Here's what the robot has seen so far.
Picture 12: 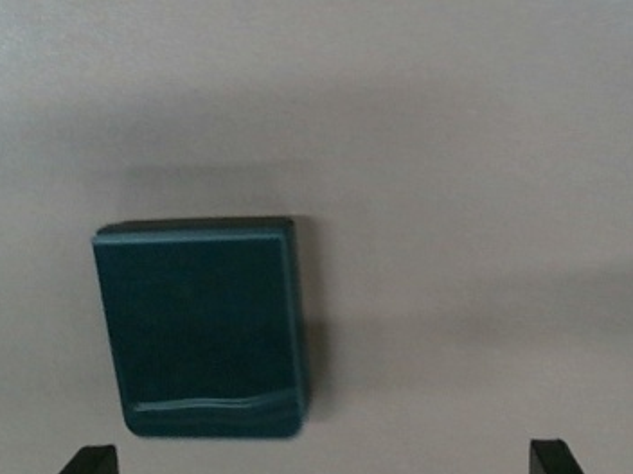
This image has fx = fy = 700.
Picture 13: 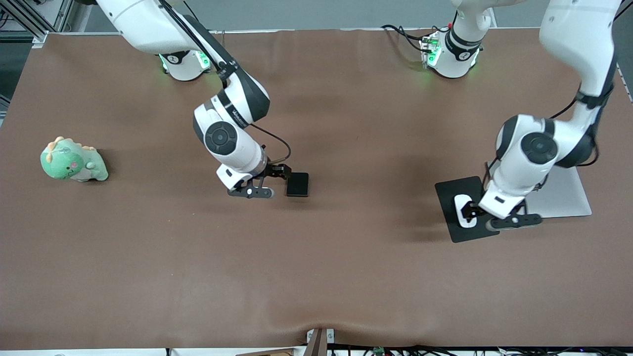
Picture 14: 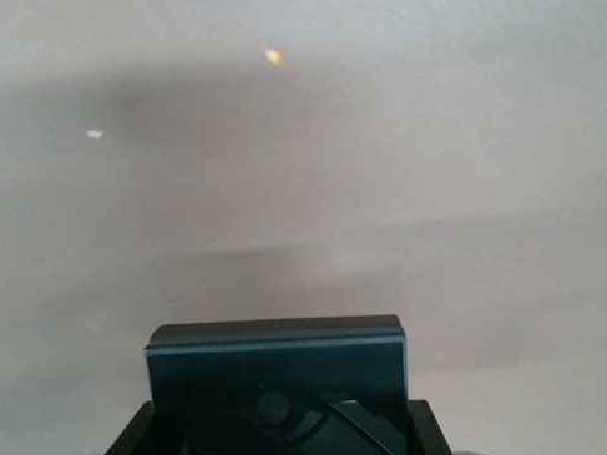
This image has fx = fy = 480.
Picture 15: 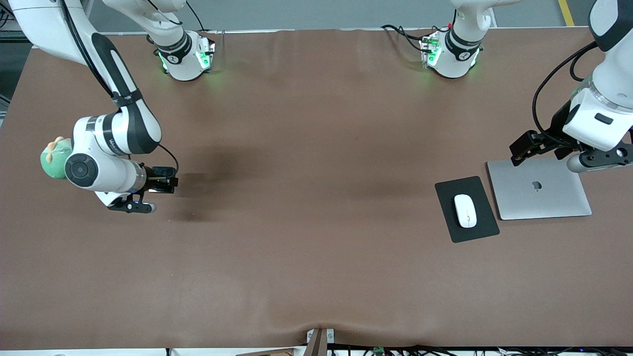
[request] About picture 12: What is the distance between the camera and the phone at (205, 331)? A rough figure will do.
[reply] Roughly 25 centimeters.
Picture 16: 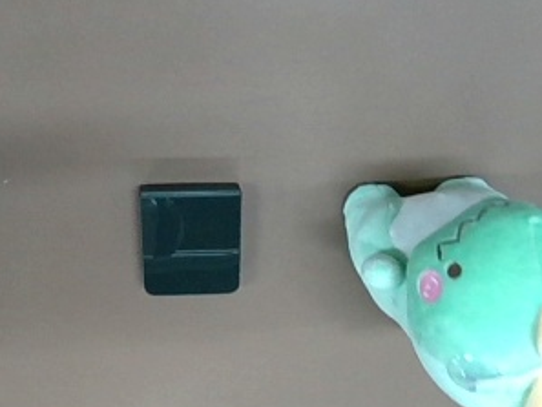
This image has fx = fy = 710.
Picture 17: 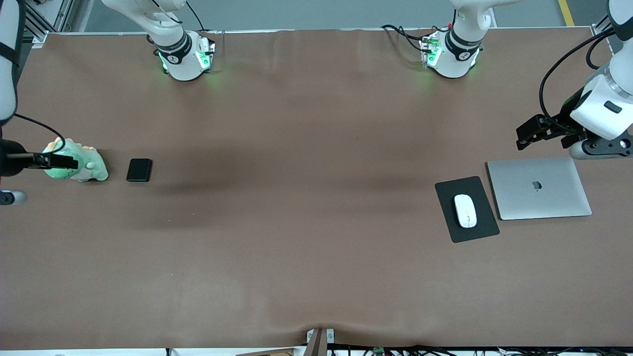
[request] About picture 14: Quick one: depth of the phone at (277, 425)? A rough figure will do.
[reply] Roughly 13 centimeters.
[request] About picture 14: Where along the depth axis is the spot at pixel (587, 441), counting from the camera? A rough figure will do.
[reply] Roughly 27 centimeters.
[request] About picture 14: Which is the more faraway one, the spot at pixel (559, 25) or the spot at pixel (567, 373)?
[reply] The spot at pixel (567, 373).
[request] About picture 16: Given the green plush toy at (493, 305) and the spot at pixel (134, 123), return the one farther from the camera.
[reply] The spot at pixel (134, 123).
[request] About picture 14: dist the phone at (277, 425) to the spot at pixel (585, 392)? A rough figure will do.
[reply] Roughly 21 centimeters.
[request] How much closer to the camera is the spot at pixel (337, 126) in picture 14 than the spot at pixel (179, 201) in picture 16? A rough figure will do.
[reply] 29 centimeters.
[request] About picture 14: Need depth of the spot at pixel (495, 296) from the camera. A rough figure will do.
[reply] Roughly 24 centimeters.
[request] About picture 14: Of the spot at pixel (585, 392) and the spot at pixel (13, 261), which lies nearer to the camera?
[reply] The spot at pixel (13, 261).
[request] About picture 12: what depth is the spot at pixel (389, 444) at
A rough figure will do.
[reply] Roughly 27 centimeters.
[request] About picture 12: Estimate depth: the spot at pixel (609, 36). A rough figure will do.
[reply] Roughly 21 centimeters.
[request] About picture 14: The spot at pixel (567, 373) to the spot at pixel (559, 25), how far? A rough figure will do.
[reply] Roughly 18 centimeters.
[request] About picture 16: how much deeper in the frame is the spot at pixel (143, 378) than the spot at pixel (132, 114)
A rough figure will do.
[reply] Roughly 9 centimeters.
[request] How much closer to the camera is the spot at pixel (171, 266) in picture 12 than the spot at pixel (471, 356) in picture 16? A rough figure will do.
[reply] 13 centimeters.
